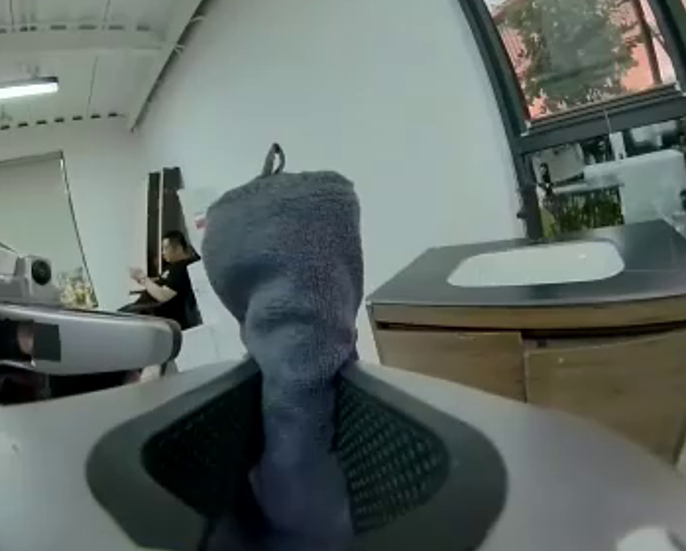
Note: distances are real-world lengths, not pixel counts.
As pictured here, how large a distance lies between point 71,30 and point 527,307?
10.478 feet

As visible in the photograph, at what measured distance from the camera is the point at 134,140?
319.9cm

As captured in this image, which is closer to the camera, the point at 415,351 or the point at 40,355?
the point at 40,355

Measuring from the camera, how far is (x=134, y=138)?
3197 millimetres

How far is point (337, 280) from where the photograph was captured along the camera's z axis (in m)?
0.098

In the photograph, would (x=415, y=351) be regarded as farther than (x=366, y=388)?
Yes

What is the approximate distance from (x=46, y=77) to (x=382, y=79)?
2.601m

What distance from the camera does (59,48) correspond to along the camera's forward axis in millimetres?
1209

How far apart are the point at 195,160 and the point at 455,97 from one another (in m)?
2.220

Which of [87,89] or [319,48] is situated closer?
[319,48]

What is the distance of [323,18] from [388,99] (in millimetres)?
563

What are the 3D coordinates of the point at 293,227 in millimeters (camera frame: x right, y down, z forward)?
(-16, -15, 93)

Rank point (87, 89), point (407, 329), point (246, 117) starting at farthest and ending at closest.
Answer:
point (87, 89) > point (246, 117) > point (407, 329)

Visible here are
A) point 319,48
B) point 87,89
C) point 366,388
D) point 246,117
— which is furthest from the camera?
point 87,89

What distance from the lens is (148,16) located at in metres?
1.518

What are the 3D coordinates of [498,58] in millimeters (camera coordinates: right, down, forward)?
(677, -854, 968)

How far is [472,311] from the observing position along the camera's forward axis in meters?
0.684

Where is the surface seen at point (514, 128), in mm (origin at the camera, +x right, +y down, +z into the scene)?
(717, -562, 1049)

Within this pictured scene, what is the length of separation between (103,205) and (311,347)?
14.297 ft

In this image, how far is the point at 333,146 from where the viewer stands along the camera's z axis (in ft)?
4.491

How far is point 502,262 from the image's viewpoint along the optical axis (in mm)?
857

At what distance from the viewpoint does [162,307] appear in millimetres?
1970

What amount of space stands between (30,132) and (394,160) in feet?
14.488
